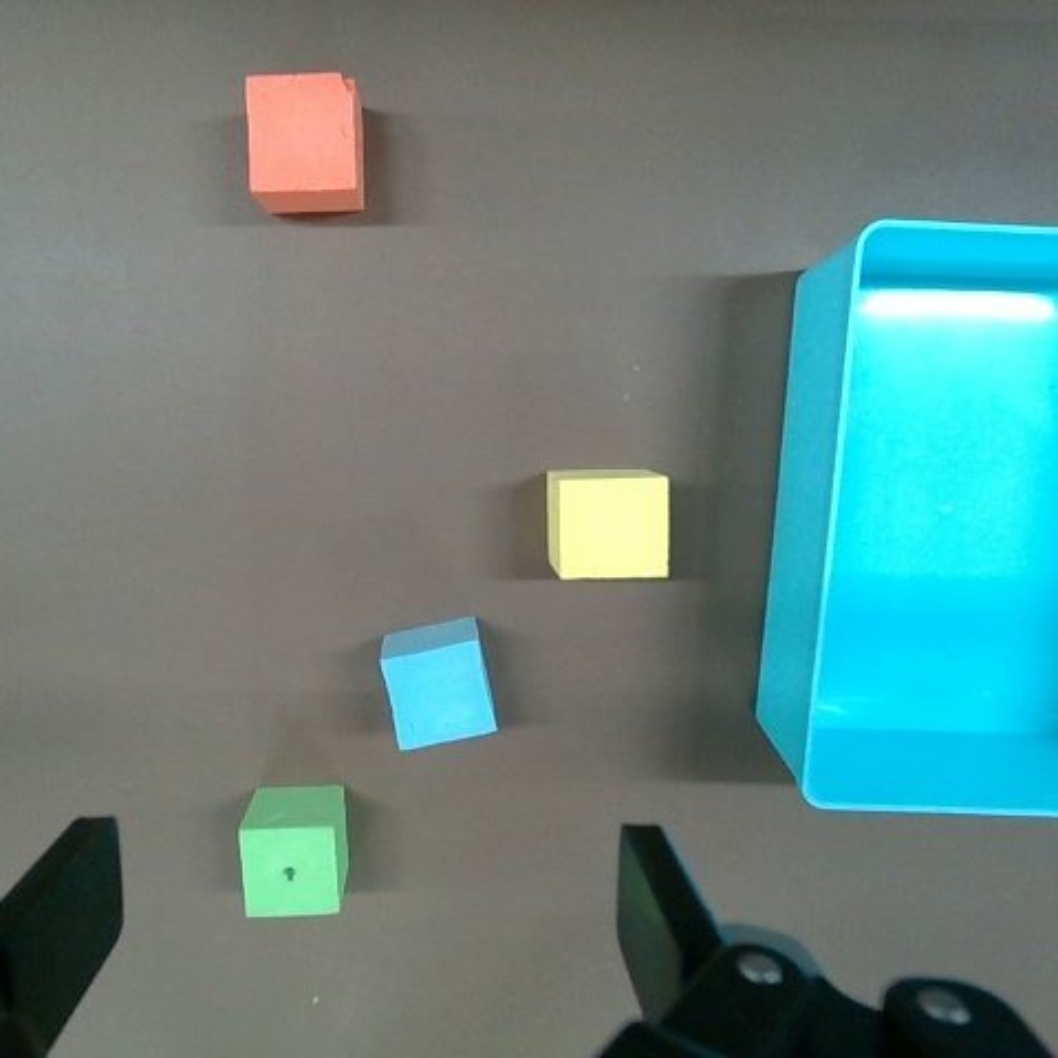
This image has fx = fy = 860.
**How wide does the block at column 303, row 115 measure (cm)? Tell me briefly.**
roughly 6.2cm

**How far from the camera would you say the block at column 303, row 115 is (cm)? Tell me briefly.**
Roughly 46.4cm from the viewpoint.

